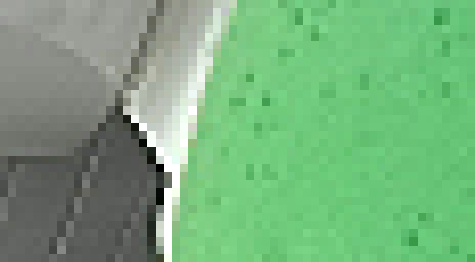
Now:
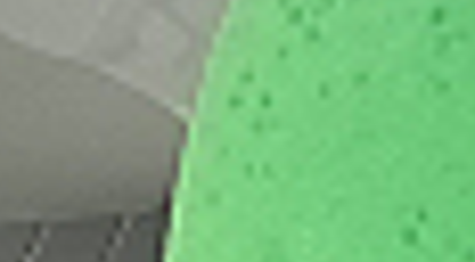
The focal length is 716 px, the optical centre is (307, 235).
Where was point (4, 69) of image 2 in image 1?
out of view
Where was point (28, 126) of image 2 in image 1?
out of view
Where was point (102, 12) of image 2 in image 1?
out of view
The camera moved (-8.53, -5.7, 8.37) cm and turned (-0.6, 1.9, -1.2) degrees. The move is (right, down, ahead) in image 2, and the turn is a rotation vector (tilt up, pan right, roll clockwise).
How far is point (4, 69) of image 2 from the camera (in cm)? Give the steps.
Match in image 1: out of view, so can't triangulate
Depth: about 34.9 cm
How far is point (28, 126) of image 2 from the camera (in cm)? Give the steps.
Match in image 1: out of view, so can't triangulate
Depth: about 37.7 cm
